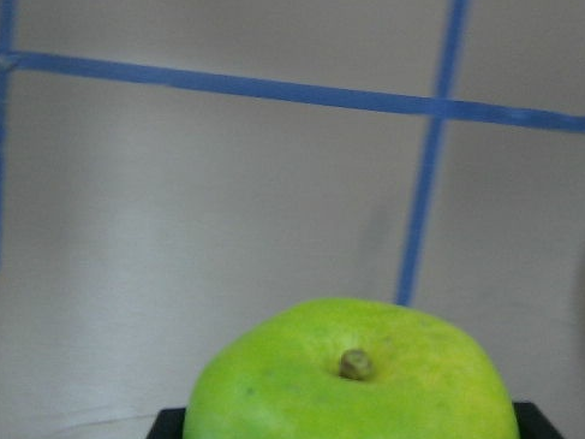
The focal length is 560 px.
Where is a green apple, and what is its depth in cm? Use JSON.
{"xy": [350, 403], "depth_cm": 12.2}
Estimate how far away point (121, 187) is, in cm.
32.1
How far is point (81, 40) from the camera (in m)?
0.307
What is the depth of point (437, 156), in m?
0.310
